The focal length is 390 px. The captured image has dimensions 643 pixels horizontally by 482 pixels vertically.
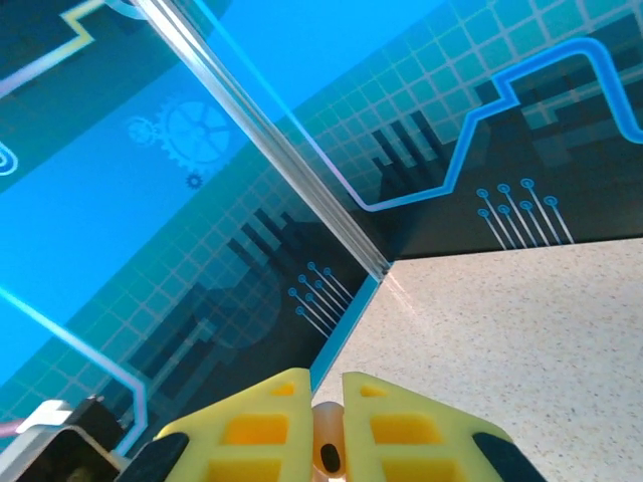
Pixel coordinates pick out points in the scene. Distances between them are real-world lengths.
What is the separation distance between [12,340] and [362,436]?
675 mm

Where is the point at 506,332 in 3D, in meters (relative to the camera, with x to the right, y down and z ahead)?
(0.266, 0.127, 0.566)

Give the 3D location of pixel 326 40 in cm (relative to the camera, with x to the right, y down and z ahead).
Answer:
(0.5, -31.2, 59.6)

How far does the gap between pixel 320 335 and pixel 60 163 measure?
1.900ft

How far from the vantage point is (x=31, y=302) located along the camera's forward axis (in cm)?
57.3

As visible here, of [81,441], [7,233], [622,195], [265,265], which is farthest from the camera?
[265,265]

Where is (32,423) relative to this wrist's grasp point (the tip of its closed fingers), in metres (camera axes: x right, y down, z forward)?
(-0.122, 0.039, 0.069)

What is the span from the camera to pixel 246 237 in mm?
781

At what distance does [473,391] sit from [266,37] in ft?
2.08

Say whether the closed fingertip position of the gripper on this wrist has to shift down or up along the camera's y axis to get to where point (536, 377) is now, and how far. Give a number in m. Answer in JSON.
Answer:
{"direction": "down", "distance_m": 0.131}

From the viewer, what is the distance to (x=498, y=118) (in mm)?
532

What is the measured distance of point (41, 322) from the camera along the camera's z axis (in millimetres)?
577

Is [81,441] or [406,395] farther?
[81,441]

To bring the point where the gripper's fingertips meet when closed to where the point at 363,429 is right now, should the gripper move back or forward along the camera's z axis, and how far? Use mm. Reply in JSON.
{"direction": "back", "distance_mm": 29}

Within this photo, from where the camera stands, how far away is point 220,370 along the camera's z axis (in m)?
0.72

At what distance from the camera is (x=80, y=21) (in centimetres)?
64.5

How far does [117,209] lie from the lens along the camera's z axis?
0.65 metres

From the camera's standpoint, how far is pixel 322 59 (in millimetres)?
626

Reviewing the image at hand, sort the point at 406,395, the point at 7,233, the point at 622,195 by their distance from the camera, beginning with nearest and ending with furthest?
the point at 406,395 → the point at 622,195 → the point at 7,233

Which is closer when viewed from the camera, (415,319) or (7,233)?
(7,233)

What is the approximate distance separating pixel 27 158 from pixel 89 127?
0.10 metres

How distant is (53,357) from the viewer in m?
0.58

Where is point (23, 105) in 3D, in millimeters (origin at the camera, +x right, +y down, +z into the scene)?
(-454, -211, 590)

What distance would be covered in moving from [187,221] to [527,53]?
58.2 centimetres

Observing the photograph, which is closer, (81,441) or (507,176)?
(81,441)

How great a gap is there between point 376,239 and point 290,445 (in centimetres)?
85.6

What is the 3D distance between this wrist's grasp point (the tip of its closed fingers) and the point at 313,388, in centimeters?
72.1
